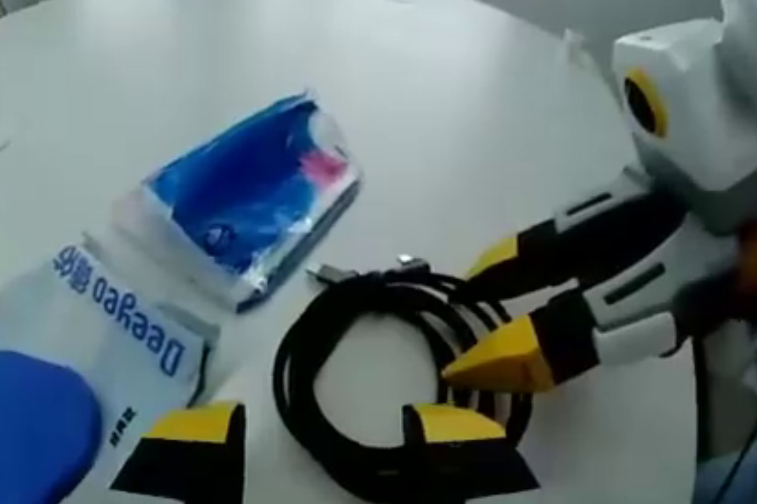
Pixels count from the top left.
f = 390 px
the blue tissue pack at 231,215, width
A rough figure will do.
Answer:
around 8 centimetres
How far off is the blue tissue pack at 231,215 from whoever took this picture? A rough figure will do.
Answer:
around 19 centimetres
